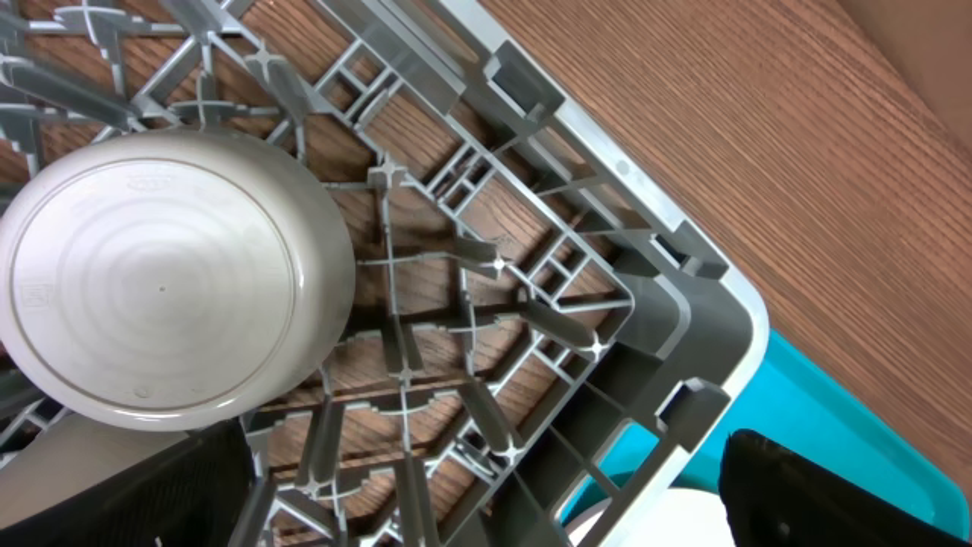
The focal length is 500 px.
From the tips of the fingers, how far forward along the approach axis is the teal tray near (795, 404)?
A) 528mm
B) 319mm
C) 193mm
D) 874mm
C)
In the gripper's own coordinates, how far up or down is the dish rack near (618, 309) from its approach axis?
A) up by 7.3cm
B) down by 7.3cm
B)
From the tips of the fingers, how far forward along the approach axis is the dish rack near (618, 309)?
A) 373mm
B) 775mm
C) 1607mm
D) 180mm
D)
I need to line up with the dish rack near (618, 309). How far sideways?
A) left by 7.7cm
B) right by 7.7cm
B)
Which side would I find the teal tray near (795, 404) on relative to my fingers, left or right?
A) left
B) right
B)
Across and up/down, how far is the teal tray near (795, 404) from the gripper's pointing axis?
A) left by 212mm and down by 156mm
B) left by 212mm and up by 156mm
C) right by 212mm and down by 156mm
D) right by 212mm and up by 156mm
C)
